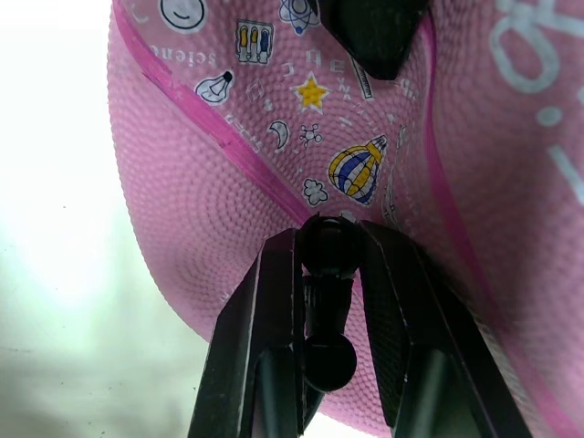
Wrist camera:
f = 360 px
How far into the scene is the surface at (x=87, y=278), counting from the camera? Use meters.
Close to 0.129 m.

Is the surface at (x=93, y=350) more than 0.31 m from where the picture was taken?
No.

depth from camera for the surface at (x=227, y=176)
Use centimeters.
The camera is 8.5 cm from the surface at (x=227, y=176).

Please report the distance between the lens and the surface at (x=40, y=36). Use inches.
Depth: 4.6 in.

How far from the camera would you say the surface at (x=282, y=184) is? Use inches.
Approximately 3.7 in.

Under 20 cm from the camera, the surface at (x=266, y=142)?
Yes.

